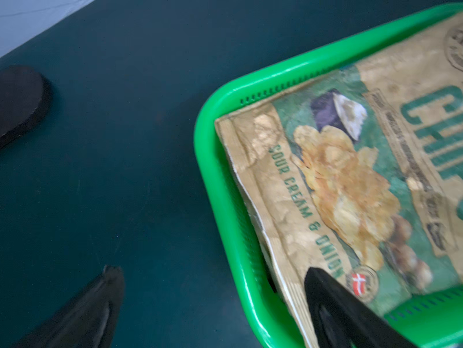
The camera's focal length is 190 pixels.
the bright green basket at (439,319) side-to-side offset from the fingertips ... 183 millimetres right
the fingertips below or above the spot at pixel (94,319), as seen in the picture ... above
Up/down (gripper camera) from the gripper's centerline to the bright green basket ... down
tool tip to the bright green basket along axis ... 26 millimetres
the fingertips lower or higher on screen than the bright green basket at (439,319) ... higher
